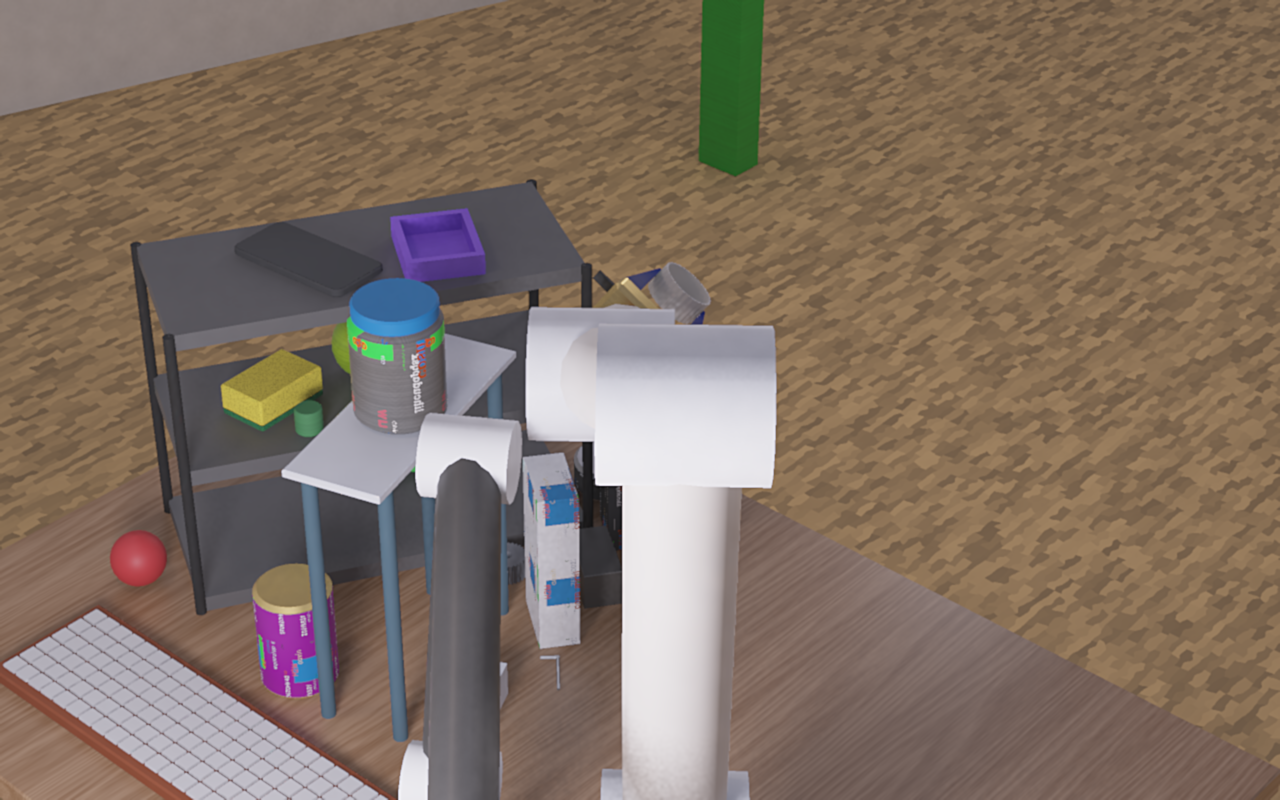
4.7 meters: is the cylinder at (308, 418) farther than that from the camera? no
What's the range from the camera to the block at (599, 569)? approx. 2.34 meters
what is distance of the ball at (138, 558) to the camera approx. 2.34 meters
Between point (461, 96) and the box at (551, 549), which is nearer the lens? the box at (551, 549)
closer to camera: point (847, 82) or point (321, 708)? point (321, 708)
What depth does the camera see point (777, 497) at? approx. 3.71 meters
